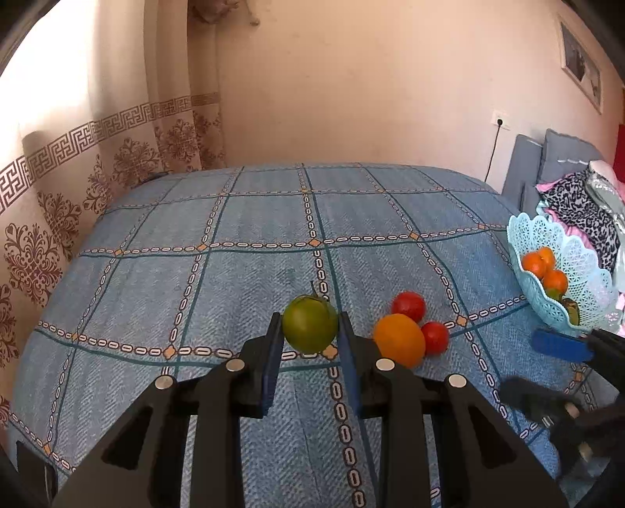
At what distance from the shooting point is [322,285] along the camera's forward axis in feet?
0.718

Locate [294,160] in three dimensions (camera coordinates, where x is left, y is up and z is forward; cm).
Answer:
(7.3, 46.6, 107.7)

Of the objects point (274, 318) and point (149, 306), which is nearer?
point (274, 318)

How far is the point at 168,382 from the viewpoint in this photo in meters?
0.065

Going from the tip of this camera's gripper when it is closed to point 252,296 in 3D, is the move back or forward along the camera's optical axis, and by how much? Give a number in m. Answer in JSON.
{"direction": "forward", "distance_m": 0.074}

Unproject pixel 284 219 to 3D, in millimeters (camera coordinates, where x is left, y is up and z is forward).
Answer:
(32, 48, 297)

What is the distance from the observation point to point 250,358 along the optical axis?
8.5 centimetres

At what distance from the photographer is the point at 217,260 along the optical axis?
0.235 metres

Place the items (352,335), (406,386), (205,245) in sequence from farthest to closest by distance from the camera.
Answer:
(205,245), (352,335), (406,386)

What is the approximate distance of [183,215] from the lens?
0.301 meters

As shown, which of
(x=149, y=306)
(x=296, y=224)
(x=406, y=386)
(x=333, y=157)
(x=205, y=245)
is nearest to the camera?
(x=406, y=386)

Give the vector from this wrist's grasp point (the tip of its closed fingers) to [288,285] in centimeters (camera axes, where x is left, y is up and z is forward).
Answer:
(1.9, 1.0, 8.7)

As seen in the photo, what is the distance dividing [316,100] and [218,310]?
3.387 feet

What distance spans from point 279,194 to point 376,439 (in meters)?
0.329

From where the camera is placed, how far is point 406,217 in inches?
12.20

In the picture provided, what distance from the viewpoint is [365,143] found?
103.8 cm

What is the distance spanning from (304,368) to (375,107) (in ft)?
3.704

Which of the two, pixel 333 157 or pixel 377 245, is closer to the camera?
pixel 377 245

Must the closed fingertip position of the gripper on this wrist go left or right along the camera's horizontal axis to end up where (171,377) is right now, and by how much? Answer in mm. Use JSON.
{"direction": "left", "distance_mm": 49}

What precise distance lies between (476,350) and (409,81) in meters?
1.174

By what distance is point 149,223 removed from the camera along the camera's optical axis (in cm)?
28.6

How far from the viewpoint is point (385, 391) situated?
6.9 centimetres

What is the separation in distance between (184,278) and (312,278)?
0.127 meters

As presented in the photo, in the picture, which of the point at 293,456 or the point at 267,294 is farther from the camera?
the point at 267,294

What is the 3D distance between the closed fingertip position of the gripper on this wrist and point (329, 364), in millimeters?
54

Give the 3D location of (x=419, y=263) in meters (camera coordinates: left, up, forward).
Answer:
(-0.119, -0.005, 0.243)

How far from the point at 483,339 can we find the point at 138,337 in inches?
11.94
